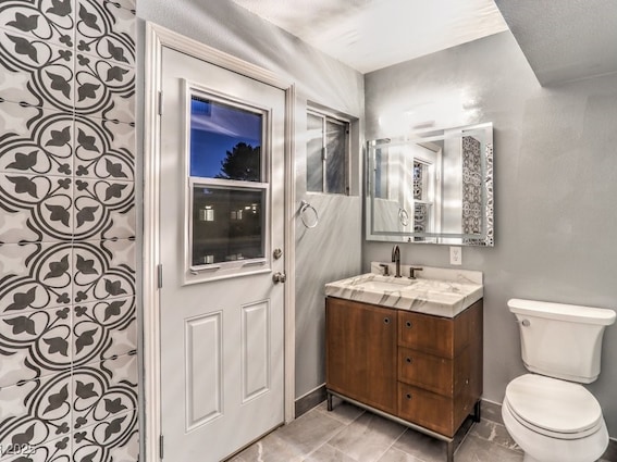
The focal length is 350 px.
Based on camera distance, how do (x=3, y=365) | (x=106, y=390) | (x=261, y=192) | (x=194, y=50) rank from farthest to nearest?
(x=261, y=192) > (x=194, y=50) > (x=106, y=390) > (x=3, y=365)

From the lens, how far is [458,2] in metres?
1.78

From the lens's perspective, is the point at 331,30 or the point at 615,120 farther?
the point at 331,30

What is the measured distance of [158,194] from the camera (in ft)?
5.12

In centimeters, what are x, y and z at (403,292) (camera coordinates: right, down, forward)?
(54, 35, 199)

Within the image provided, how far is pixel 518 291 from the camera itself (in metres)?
2.04

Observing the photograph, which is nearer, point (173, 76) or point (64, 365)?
point (64, 365)

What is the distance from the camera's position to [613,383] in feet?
5.81

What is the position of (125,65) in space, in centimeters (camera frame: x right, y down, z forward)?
(-73, -66, 144)

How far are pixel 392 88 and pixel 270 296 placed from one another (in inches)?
68.6

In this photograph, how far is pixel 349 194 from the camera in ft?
8.91

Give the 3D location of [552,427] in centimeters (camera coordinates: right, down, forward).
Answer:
(99, 80, 139)

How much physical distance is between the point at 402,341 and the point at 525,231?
98cm

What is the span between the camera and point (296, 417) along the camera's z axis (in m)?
2.22

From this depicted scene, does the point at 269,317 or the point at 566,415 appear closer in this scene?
the point at 566,415

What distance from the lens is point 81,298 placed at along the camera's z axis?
1.34m

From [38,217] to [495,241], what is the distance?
2256 millimetres

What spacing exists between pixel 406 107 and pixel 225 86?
4.36 ft

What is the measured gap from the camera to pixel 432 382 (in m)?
1.82

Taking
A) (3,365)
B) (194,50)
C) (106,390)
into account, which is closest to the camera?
(3,365)

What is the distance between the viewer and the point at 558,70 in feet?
5.70

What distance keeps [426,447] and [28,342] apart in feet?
6.31

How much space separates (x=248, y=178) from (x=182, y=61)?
629 mm
